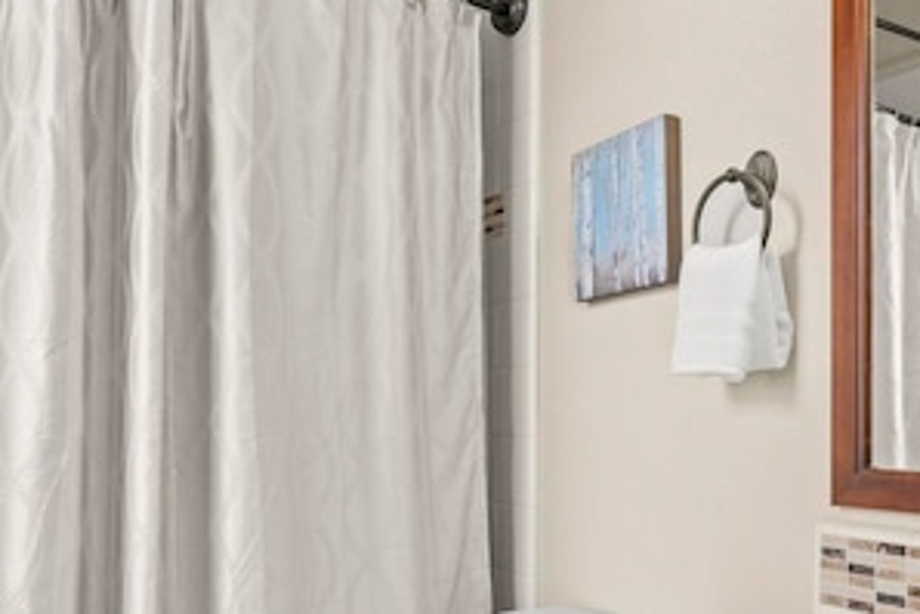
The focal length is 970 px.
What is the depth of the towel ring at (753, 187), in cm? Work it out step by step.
Edge pixels: (764, 149), (765, 247)
Actual size ≈ 14.7 cm
Size in the image = √((765 - 764)² + (247 - 149)²) = 98 px
Distance from the camera = focal length × actual size / size in the image = 970 × 14.7 / 98 = 145.5 cm
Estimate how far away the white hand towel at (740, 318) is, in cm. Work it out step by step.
Edge pixels: (732, 242), (732, 381)
Actual size ≈ 20.1 cm
Size in the image = 381 - 242 = 139 px
Distance from the camera = focal length × actual size / size in the image = 970 × 20.1 / 139 = 140.3 cm
